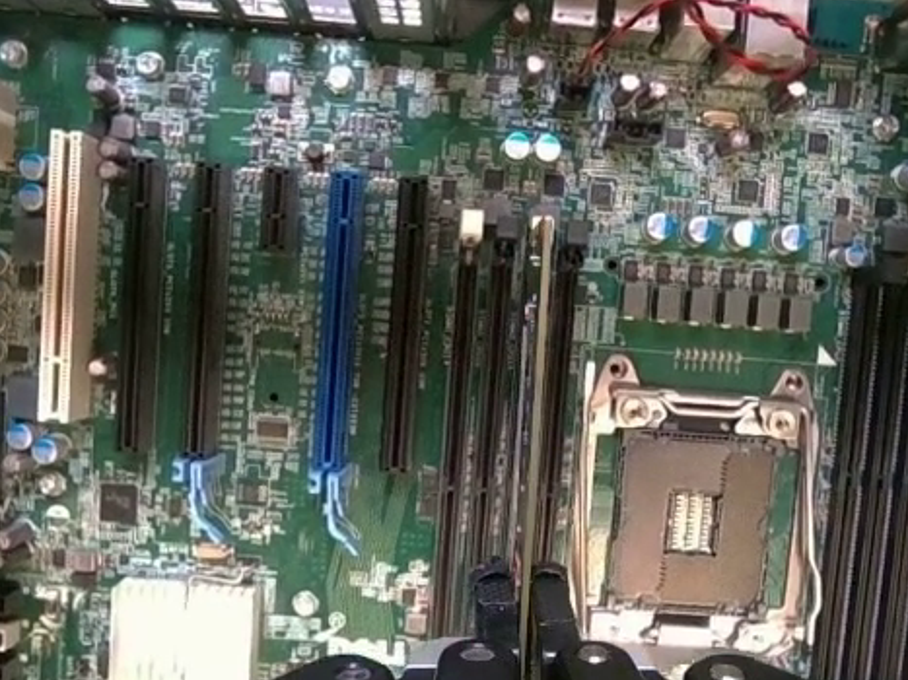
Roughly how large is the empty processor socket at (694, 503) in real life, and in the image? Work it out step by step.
Real size ≈ 5.5 cm
Opposite edges: (682, 605), (703, 435)
Size in the image = √((703 − 682)² + (605 − 435)²) = 171 px
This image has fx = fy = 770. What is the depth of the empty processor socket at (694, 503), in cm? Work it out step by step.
Depth = focal length × real size ÷ size in the image = 770 × 5.5 ÷ 171 = 24.8 cm
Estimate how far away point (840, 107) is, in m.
0.24
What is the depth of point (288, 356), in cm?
24.0
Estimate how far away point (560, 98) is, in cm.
23.5
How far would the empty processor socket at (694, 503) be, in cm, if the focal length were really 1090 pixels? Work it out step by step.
Depth = focal length × real size ÷ size in the image = 1090 × 5.5 ÷ 171 = 35.1 cm
